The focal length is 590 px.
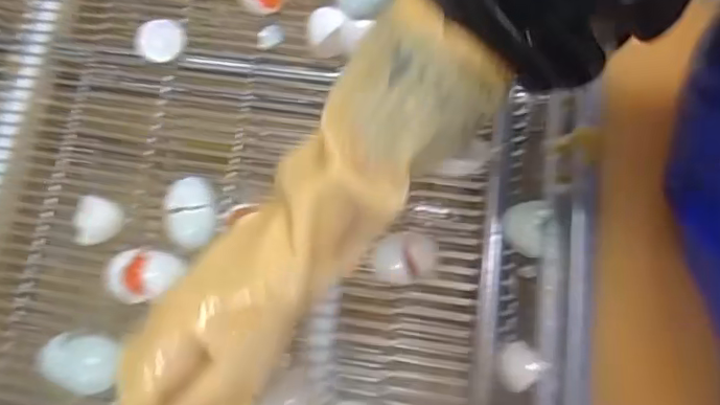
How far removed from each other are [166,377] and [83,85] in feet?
1.185

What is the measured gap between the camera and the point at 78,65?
57.1 centimetres

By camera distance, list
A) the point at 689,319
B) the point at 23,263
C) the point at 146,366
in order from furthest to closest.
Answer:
1. the point at 23,263
2. the point at 689,319
3. the point at 146,366

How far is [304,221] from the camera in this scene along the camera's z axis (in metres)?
0.333

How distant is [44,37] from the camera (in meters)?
0.575

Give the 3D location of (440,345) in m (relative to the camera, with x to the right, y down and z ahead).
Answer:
(0.064, 0.115, 0.488)

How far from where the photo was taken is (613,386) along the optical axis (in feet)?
1.364

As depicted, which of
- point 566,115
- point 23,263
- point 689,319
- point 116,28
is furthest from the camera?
point 116,28

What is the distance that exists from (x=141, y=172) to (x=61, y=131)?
3.82 inches

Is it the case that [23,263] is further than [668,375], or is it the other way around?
[23,263]

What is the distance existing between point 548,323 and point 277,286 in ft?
0.697

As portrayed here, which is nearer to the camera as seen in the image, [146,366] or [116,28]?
[146,366]

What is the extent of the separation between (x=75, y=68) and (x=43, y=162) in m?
0.100

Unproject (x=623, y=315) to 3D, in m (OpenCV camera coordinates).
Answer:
(0.182, 0.077, 0.421)

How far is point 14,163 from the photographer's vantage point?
54.7 centimetres

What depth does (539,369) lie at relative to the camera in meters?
0.435

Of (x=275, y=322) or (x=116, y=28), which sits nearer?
(x=275, y=322)

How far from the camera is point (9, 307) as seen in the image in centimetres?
51.7

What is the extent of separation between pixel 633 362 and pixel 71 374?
0.418 m

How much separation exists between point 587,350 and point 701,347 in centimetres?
7.1

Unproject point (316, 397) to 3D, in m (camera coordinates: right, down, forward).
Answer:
(-0.036, 0.155, 0.484)

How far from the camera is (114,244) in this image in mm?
510

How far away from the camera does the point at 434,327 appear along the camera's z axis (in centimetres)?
49.2
